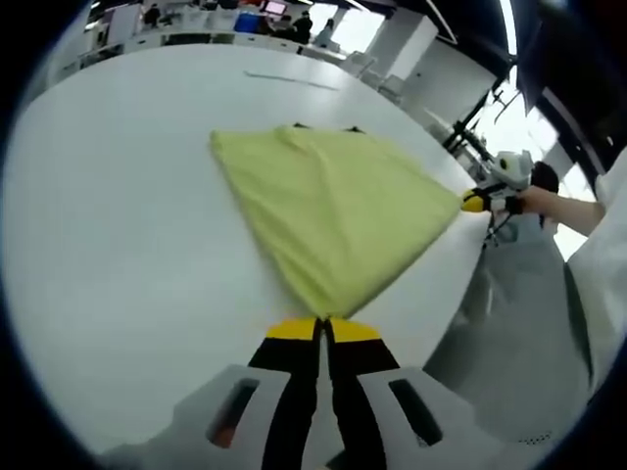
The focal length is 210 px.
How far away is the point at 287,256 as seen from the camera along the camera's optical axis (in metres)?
0.14

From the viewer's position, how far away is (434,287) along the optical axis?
0.20 metres

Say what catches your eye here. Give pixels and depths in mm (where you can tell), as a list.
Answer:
- folded yellow cloth garment (333, 211): 180 mm
- white round table (118, 245)

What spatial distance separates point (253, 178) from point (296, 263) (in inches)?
3.33

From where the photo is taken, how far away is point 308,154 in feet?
0.72

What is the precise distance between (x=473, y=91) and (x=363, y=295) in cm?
508.9

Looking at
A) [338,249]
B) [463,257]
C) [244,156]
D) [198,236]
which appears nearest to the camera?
[198,236]

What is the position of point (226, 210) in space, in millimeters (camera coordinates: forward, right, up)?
(148, -73, 16)

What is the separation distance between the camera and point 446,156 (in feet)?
2.09

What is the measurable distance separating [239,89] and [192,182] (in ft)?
0.85

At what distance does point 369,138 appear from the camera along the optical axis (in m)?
0.33

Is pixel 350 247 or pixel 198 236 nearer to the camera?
pixel 198 236

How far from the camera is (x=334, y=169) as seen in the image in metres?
0.22

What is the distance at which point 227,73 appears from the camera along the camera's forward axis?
326 mm

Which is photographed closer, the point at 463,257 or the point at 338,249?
the point at 338,249

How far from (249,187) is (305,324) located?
11.7cm

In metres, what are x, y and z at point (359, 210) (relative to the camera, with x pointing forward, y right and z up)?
(0.195, 0.035, 0.020)

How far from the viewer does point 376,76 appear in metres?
2.64
